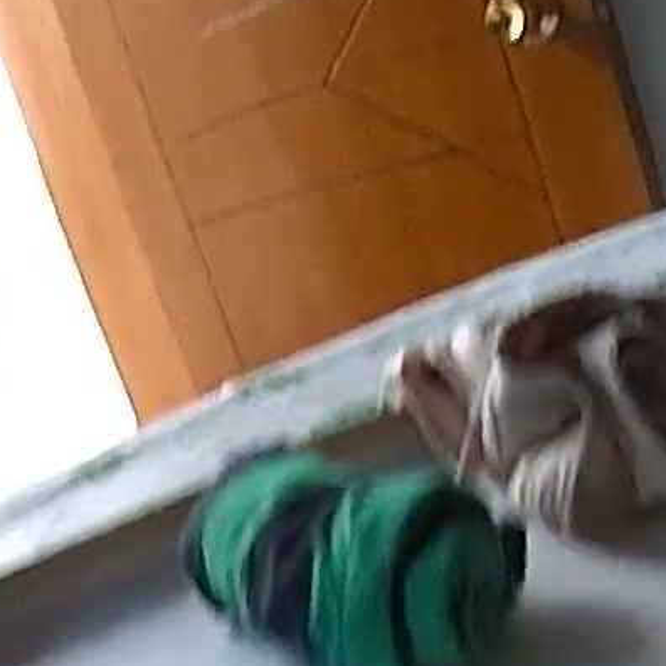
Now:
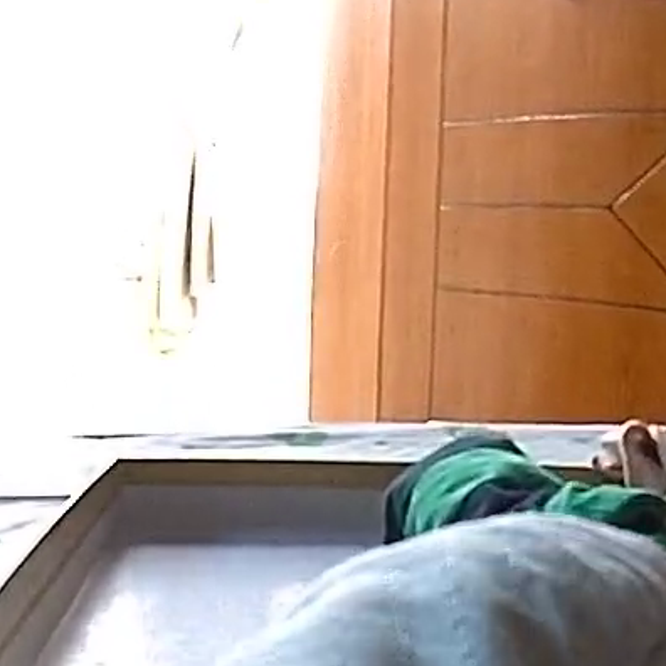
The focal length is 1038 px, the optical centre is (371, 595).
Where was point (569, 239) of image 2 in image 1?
[299, 128]
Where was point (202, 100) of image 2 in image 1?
out of view
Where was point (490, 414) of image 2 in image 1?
[291, 333]
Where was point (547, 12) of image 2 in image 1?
out of view
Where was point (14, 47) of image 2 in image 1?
out of view
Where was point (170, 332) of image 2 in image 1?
out of view
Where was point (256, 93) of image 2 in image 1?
out of view
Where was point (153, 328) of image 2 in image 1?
out of view
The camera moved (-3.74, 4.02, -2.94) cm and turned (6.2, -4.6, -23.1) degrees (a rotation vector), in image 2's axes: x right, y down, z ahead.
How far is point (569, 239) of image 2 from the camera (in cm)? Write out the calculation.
Same point in image 1: (299, 128)
Lens distortion: too large to triangulate
Depth: about 116.1 cm
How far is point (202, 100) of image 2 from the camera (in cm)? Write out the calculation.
Same point in image 1: out of view, so can't triangulate
Depth: about 234.3 cm
